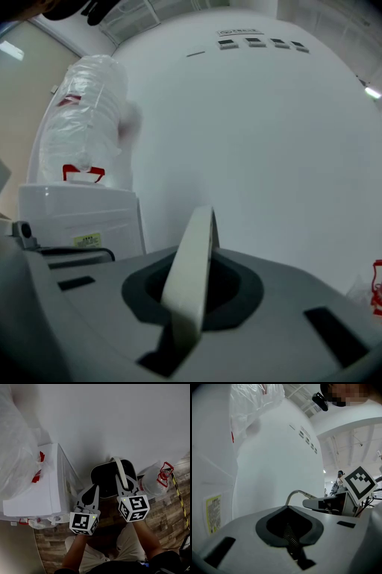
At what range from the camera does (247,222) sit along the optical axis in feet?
0.78

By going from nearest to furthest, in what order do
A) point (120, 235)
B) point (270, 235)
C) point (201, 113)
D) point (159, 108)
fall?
point (270, 235) → point (120, 235) → point (201, 113) → point (159, 108)

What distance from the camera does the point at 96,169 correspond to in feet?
0.77

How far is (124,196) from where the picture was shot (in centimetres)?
27.7

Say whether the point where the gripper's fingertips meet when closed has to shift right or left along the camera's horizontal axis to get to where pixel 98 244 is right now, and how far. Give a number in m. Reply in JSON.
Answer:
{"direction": "left", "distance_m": 0.188}

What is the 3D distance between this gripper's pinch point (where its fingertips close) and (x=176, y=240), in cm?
19.4

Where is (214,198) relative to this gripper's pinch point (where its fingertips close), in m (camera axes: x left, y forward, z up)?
(-0.061, 0.155, 0.035)

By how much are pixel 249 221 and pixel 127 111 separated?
23.41 inches

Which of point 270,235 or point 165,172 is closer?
point 270,235

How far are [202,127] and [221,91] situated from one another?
5.77 inches

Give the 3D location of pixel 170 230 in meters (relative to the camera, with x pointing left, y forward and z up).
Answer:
(0.053, 0.288, -0.104)

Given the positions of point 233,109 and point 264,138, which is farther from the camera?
point 233,109

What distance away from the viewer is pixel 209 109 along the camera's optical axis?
0.28 m

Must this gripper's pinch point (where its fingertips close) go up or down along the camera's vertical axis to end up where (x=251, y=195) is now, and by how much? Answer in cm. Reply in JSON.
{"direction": "up", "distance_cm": 4.1}

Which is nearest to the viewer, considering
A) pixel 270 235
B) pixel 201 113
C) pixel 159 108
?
pixel 270 235

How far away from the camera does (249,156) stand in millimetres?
243

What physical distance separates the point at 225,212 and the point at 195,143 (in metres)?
0.19

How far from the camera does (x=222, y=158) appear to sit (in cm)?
26.2

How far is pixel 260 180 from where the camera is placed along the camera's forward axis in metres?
0.23

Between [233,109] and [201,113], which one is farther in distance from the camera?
[201,113]

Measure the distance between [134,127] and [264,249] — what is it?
1.802 ft

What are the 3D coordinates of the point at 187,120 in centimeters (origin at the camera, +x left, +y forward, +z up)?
(1.0, 29.7, 20.6)

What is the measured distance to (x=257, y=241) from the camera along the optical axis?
0.23m

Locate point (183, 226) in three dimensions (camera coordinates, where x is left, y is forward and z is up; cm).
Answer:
(2.0, 27.9, -9.1)

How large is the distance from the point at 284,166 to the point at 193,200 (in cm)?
23.8

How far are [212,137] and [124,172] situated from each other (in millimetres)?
305

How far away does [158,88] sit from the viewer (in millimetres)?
345
